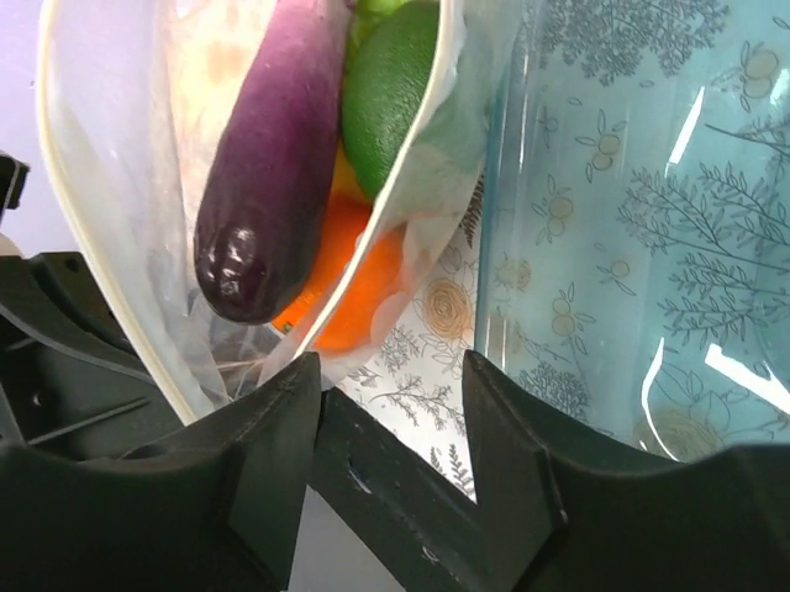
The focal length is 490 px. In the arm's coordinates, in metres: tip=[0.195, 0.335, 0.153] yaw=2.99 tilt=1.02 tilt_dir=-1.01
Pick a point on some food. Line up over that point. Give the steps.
Food: pixel (262, 212)
Where the gripper would land: (593, 308)
Gap right in the picture: about -0.044 m
Gap up in the picture: about 0.046 m
Picture right, in the arm's axes = (cos(yaw), sin(yaw)) = (cos(2.99), sin(2.99)) = (-0.989, 0.151)
Picture up, in the arm's axes = (-sin(yaw), cos(yaw)) = (-0.151, -0.989)
Move = gap right * picture right + gap up * picture up = -0.044 * (-0.989, 0.151) + 0.046 * (-0.151, -0.989) = (0.037, -0.052) m
Target = tip + move = (0.195, 0.335) + (0.037, -0.052) = (0.232, 0.283) m
Length of the move = sqrt(0.037^2 + (-0.052)^2) = 0.064 m
Already lined up (within 0.02 m)? 0.064 >= 0.02, so no
